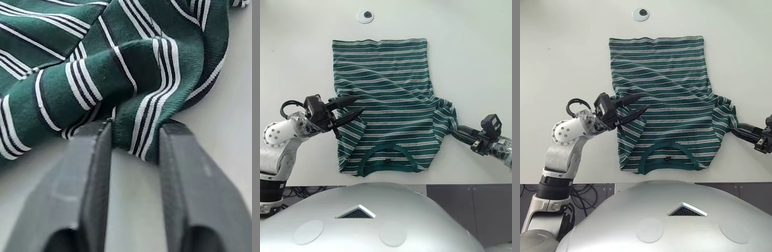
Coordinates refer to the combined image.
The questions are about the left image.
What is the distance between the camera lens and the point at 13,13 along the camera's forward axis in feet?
0.543

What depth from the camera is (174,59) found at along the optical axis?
0.104 metres

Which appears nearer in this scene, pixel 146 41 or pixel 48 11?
pixel 146 41

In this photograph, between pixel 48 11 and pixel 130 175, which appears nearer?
pixel 130 175

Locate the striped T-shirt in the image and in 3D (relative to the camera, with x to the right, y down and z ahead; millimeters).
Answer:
[34,2], at (-64, -86, 160)

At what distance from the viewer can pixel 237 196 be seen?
0.199 feet

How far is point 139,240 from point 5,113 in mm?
85

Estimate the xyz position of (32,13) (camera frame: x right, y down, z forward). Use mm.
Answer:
(-64, -77, 156)

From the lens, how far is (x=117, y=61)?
106mm

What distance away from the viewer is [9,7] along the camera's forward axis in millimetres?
170

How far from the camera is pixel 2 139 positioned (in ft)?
0.375

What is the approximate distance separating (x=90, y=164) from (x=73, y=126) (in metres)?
0.054

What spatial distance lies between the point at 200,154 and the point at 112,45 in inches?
3.10

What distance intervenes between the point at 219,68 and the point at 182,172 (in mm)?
63

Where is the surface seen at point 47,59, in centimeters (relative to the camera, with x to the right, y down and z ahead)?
(-4.7, -4.0, 13.8)

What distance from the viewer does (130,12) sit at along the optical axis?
0.393 ft

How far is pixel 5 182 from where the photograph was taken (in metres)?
0.132

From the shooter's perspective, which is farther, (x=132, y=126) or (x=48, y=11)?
(x=48, y=11)
